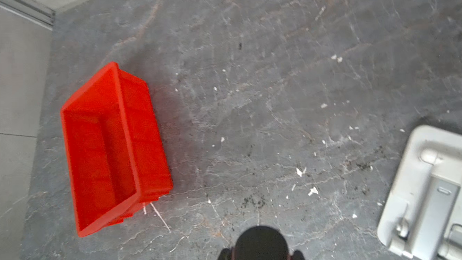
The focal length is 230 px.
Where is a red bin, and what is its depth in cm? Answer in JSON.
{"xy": [117, 162], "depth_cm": 38.3}
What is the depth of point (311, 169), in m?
0.261
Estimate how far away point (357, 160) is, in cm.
24.3
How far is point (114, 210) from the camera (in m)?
0.290
